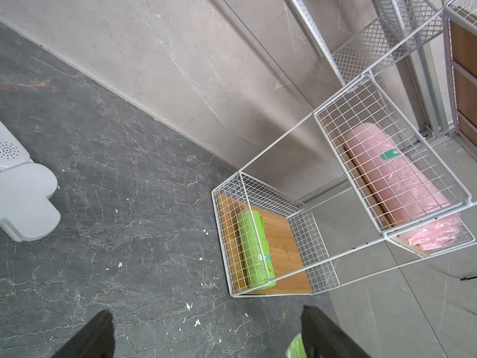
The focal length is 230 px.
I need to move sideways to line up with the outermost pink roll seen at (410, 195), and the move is 22 cm to the right.
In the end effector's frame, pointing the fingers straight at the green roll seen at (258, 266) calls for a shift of 8 cm to the right and 17 cm down.
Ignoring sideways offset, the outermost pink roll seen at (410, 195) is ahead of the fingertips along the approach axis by 16 cm.
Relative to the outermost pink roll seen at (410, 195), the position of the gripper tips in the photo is lower.
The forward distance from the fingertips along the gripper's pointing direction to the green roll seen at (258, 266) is 22 cm.
